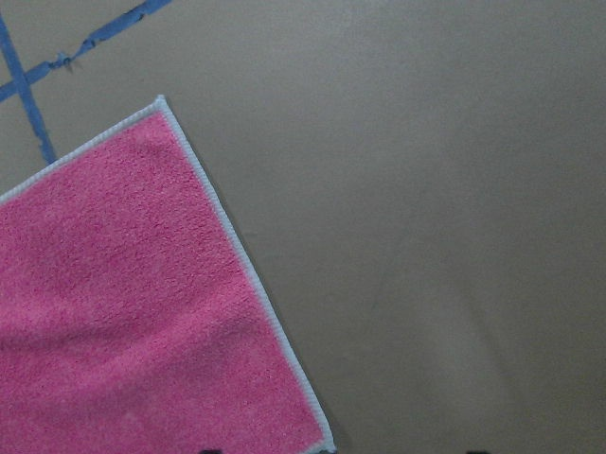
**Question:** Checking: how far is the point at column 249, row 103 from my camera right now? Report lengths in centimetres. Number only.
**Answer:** 27.7

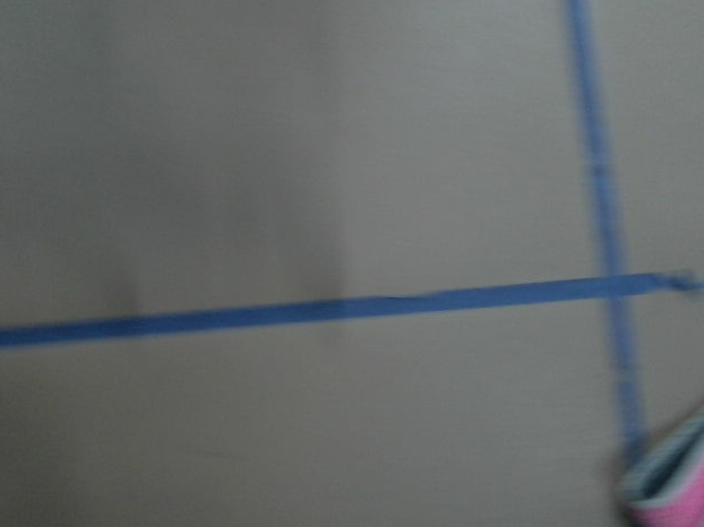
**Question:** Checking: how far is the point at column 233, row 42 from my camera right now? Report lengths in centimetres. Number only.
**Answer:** 25.3

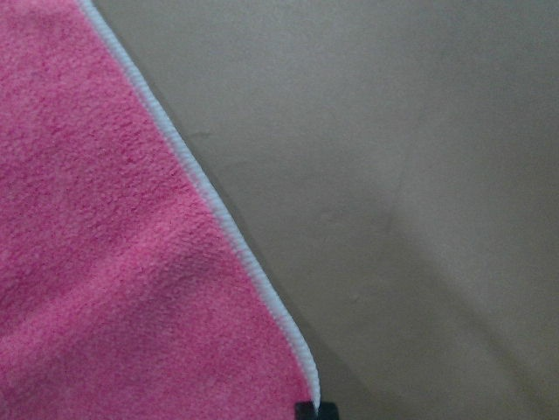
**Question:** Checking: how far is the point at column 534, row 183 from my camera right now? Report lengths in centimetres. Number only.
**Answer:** 16.3

